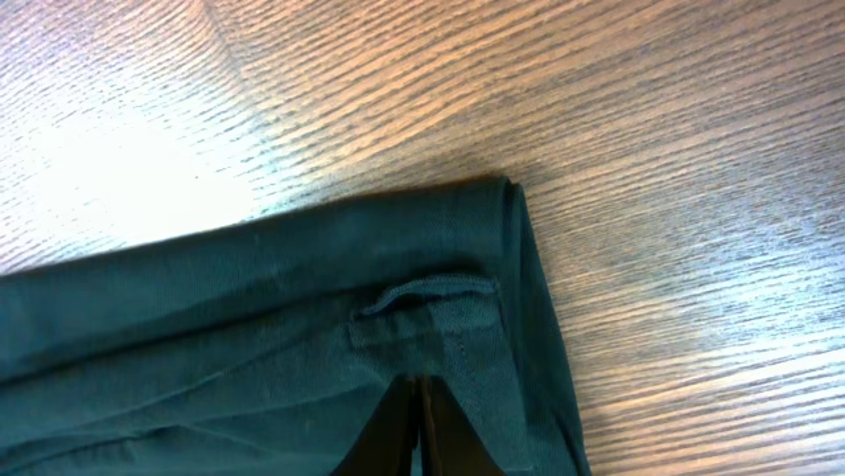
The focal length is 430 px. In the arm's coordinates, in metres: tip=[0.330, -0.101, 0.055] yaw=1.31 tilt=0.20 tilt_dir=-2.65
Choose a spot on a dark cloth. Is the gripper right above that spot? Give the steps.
Dark cloth: at (206, 349)
Going straight down, the gripper lands at: (441, 291)
Gap right in the image ≈ -0.096 m
Gap up in the image ≈ -0.034 m
Image right, in the arm's axes = (cos(yaw), sin(yaw)) = (cos(1.31), sin(1.31)) = (0.258, 0.966)
Image up, in the arm's axes = (-sin(yaw), cos(yaw)) = (-0.966, 0.258)
Move = gap right · image right + gap up · image up = -0.096 · (0.258, 0.966) + (-0.034) · (-0.966, 0.258) = (0.008, -0.102) m
Target = tip + move = (0.330, -0.101) + (0.008, -0.102) = (0.338, -0.203) m
Distance to move = √(0.008² + (-0.102)²) = 0.102 m
Lined up (within 0.02 m)? 0.102 ≥ 0.02, so no
